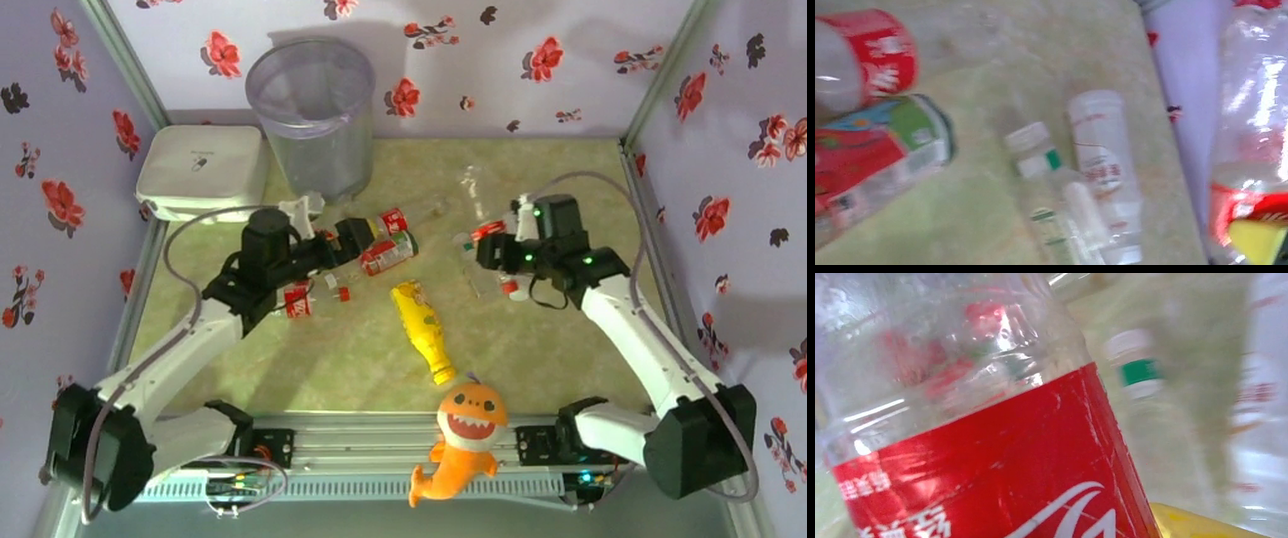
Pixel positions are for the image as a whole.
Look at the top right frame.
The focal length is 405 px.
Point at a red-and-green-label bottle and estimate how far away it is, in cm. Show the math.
Location: (856, 163)
Endpoints: (821, 127), (873, 212)
Span in the image = sqrt((873 - 821)**2 + (212 - 127)**2) = 100 px
Physical span ~ 5.6 cm
Depth = focal length * physical span / span in the image = 405 * 5.6 / 100 = 22.7 cm
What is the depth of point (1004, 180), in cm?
39.1
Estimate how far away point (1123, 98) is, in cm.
64.4
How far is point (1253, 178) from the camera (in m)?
0.275
